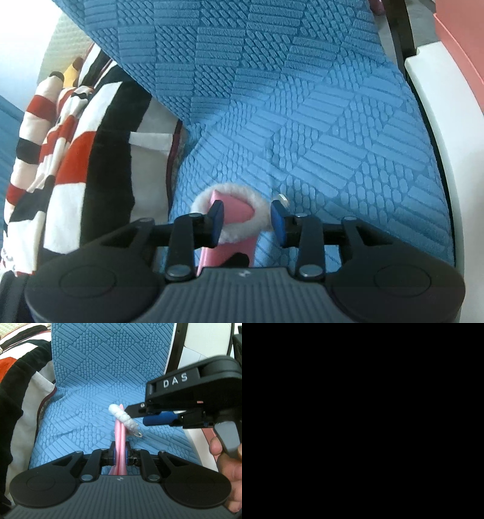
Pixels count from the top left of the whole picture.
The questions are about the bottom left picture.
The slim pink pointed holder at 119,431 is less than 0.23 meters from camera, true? yes
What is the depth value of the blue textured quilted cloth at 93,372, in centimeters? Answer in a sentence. The depth of the blue textured quilted cloth at 93,372 is 32.1 centimeters.
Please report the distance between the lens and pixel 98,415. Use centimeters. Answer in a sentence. From the viewpoint of this photo, pixel 98,415 is 27.2 centimeters away.
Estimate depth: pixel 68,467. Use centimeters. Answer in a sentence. The range from the camera to pixel 68,467 is 6.6 centimeters.
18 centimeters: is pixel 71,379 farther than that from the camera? yes
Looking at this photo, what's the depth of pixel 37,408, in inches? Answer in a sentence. Relative to the camera, pixel 37,408 sits at a depth of 9.6 inches.
